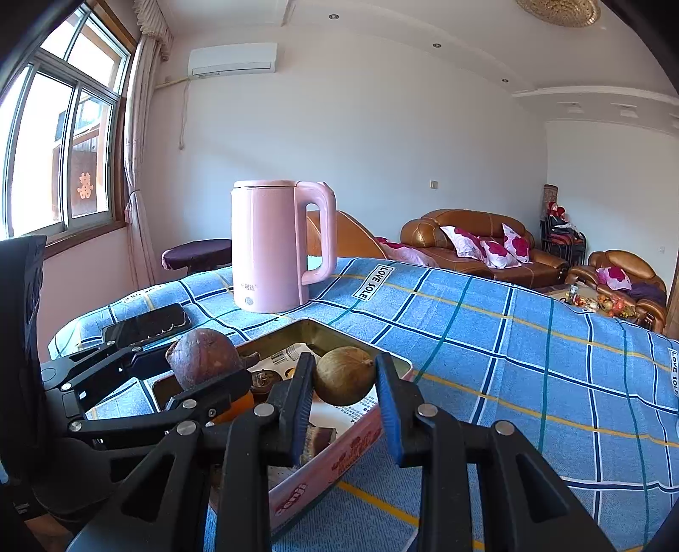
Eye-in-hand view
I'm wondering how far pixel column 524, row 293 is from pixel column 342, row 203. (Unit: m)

2.17

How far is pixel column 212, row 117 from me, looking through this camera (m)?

1.68

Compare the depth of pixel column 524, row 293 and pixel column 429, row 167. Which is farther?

pixel column 429, row 167

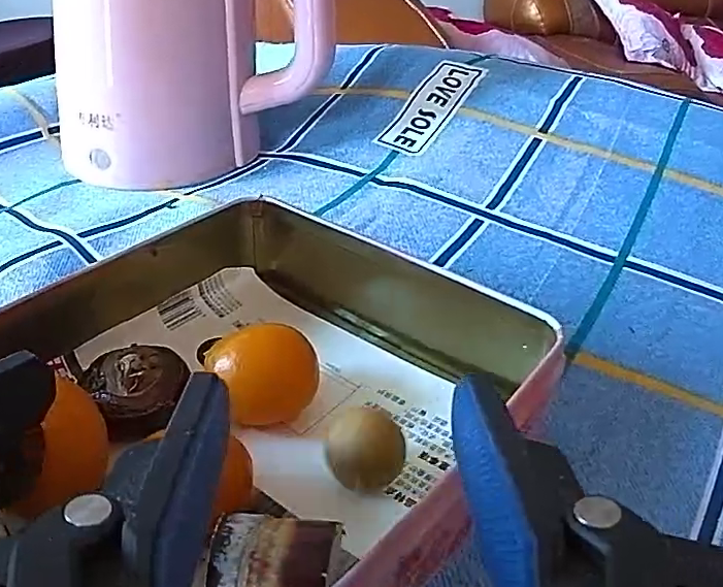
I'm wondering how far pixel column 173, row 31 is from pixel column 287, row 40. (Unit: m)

0.81

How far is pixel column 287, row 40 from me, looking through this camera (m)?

1.08

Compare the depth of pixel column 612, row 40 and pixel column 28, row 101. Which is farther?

pixel column 612, row 40

